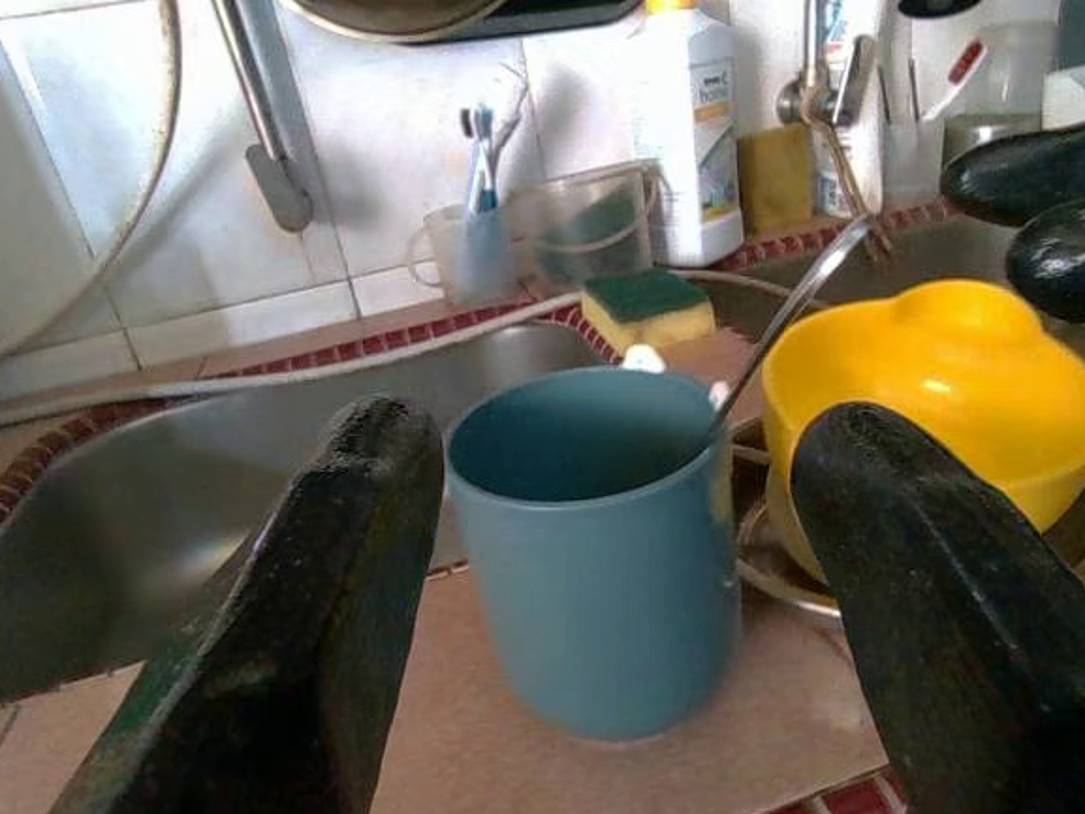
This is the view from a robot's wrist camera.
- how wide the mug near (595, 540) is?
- ~7.3 centimeters
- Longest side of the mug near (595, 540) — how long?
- ~11.7 centimeters
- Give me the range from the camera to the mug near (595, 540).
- ~18.6 centimeters
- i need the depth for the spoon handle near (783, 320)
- ~19.0 centimeters
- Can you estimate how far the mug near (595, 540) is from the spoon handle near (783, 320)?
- ~7.2 centimeters
